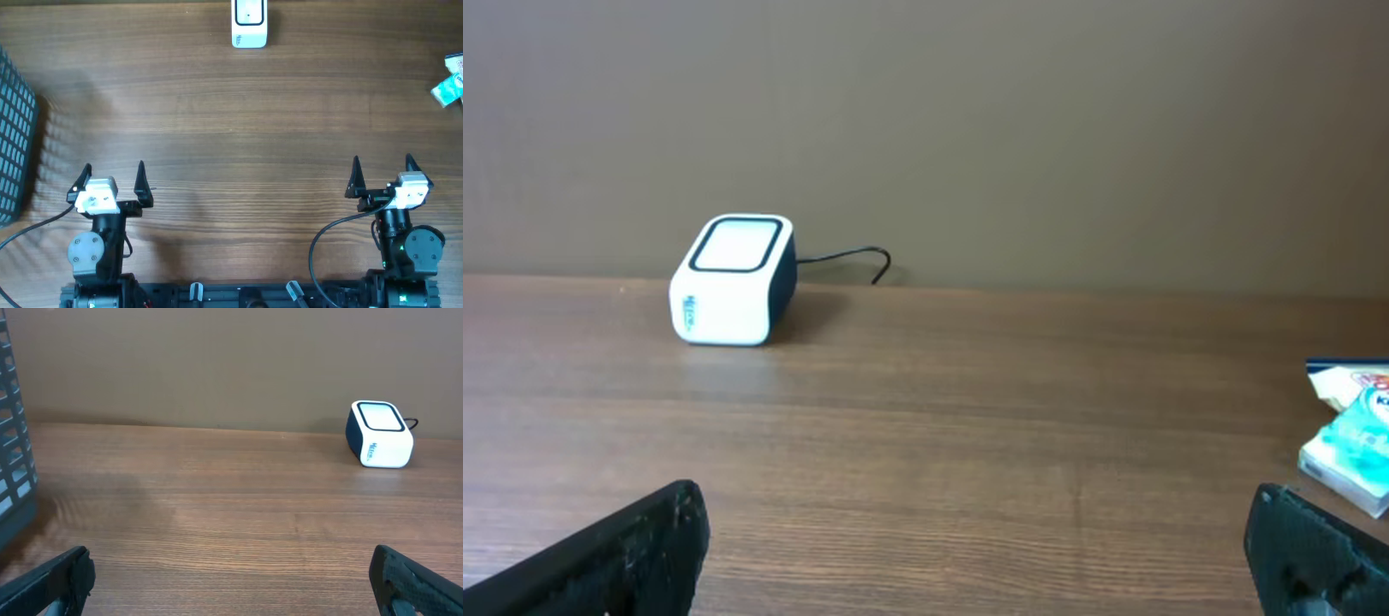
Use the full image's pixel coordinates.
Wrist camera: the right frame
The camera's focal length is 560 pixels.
fingertips to the teal packet at (1372, 447) under 20 cm? Answer: No
